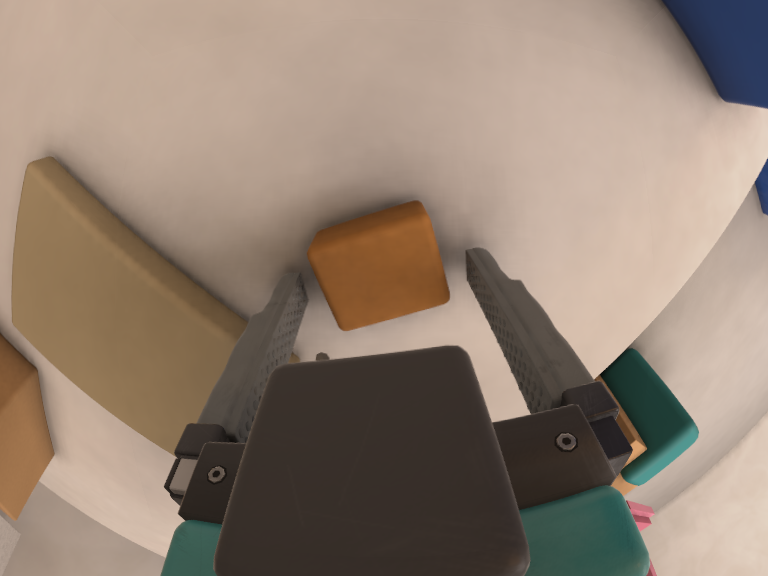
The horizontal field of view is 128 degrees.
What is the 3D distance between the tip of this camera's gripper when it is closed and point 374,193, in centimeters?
4.0

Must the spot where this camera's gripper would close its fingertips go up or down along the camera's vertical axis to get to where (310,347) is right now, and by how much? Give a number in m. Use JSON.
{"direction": "down", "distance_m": 0.042}

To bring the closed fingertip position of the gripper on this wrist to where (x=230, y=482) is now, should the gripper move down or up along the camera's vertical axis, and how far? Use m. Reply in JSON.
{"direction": "down", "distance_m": 0.044}

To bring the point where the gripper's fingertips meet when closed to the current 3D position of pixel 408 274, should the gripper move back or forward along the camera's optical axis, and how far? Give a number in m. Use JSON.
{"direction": "back", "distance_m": 0.022}

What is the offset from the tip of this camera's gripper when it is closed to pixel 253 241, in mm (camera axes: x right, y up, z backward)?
(-68, 18, 0)

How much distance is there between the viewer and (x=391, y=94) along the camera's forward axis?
0.451ft

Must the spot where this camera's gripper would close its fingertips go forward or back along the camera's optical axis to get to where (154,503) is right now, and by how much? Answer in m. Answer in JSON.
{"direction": "forward", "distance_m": 0.165}

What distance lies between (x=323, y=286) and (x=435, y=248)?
0.168 feet

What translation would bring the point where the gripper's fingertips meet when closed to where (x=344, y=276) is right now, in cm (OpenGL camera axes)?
(-1.7, -0.1, 2.2)

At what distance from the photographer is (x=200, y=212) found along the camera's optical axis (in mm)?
160

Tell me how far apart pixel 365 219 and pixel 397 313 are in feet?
0.148

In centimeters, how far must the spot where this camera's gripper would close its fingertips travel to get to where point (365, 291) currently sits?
2.2

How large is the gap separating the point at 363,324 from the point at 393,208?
0.055 meters

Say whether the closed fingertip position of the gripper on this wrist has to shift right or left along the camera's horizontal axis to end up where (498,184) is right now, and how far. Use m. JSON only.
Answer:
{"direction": "right", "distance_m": 0.056}

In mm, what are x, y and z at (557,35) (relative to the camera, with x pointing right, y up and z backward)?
(85, 123, -120)

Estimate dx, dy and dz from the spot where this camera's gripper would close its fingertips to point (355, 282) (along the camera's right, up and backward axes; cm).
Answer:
(-1.3, -0.4, 2.1)

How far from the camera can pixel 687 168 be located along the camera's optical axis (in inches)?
5.79

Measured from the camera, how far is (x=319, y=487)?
0.031 metres

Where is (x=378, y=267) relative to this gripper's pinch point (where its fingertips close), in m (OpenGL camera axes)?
(-0.003, 0.002, 0.024)

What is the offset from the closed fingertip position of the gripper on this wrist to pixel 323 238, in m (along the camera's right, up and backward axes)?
(-0.027, 0.016, 0.020)
